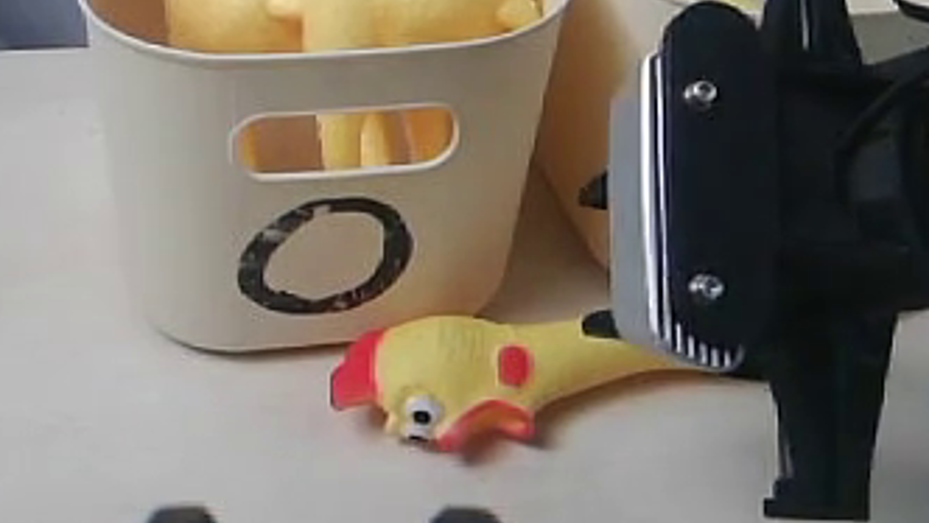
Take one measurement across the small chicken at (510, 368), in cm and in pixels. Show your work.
Physical span ≈ 4.0 cm
Endpoints: (510, 325), (510, 434)
Span in pixels = 434 - 325 = 109 px
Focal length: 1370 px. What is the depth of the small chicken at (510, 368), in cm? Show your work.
Depth = focal length × physical span / span in pixels = 1370 × 4.0 / 109 = 50.3 cm
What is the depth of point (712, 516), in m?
0.485
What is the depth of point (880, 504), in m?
0.491
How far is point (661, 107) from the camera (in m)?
0.308
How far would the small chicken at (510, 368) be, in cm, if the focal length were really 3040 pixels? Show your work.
Depth = focal length × physical span / span in pixels = 3040 × 4.0 / 109 = 111.6 cm
